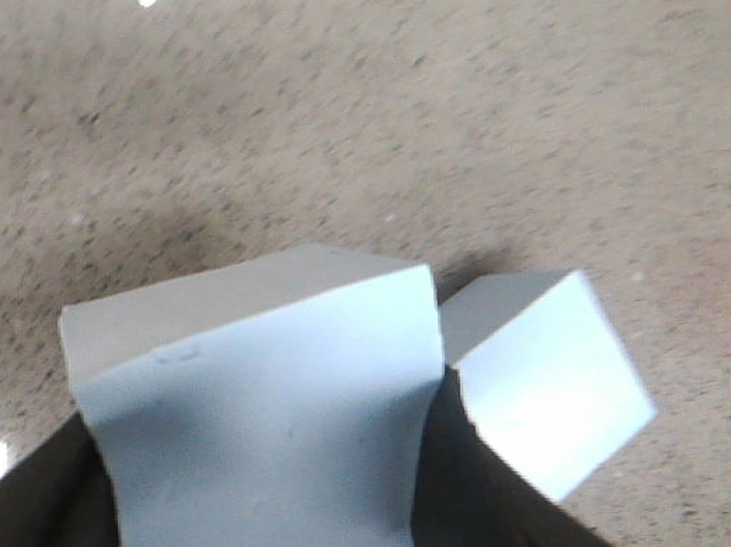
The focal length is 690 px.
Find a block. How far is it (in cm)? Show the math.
Pixel: (256, 393)
Opposite edges: (116, 496), (423, 417)
Apparent span = √((423 − 116)² + (496 − 417)²) = 317 px
Physical span ≈ 5.3 cm
Depth = focal length × physical span ÷ apparent span = 690 × 5.3 ÷ 317 = 11.5 cm
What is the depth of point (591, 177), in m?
0.30
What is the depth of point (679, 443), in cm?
31.2
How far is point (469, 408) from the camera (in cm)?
21.6
